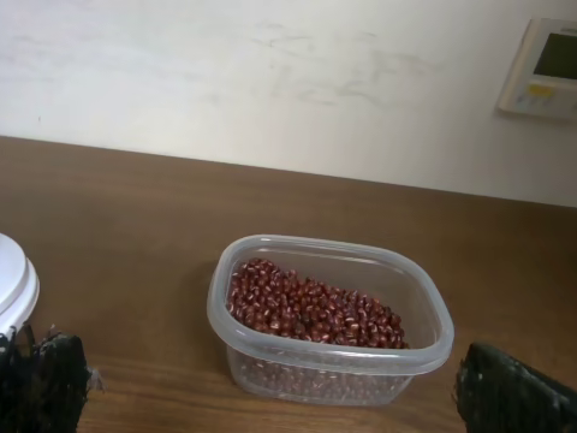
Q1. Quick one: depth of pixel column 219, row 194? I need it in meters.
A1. 0.528 m

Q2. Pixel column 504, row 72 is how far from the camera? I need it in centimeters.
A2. 55.4 cm

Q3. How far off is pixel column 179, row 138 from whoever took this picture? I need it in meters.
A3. 0.610 m

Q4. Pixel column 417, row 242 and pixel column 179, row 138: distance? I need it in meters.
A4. 0.385 m

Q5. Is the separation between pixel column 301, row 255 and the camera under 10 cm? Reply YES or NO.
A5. NO

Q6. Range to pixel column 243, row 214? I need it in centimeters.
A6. 48.8 cm

